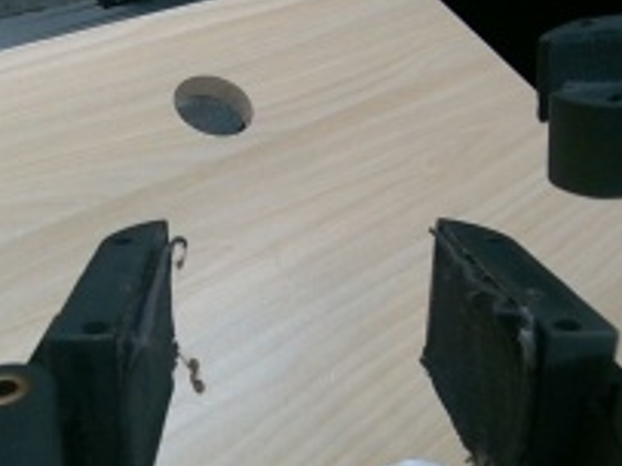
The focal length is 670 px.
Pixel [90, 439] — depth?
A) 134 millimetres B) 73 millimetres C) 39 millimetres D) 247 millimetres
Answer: B
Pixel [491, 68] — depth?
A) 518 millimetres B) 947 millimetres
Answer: A
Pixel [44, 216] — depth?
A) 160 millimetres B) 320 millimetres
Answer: B
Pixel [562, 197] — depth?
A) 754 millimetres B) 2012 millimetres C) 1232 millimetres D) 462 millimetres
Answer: D
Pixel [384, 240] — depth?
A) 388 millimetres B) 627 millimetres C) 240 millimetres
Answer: A
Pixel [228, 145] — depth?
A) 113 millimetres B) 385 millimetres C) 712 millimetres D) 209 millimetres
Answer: B
